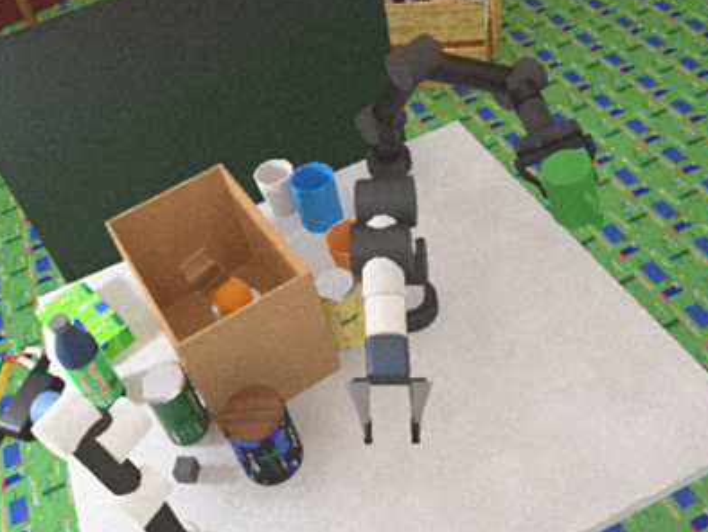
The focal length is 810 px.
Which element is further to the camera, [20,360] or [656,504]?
[656,504]

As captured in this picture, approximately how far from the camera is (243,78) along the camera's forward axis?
5.636 ft

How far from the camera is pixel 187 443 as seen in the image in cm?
118.6

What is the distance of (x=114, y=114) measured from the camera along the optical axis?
5.407 feet

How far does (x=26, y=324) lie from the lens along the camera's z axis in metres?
2.445

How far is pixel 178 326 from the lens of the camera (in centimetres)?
135.5

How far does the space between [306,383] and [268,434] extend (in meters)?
0.179

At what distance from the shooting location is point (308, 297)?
1113mm

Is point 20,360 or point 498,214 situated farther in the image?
point 498,214

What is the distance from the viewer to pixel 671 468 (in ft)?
3.462

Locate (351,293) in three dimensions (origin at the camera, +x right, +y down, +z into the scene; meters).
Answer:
(-0.005, 0.040, 1.185)

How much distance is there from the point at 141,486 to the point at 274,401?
0.659 feet

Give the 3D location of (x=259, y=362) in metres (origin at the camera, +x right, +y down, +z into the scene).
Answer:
(-0.132, 0.132, 1.137)

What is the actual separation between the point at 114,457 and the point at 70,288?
55.0 cm

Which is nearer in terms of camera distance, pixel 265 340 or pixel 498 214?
pixel 265 340

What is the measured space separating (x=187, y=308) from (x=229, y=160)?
55.5 centimetres

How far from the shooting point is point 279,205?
1.470 meters
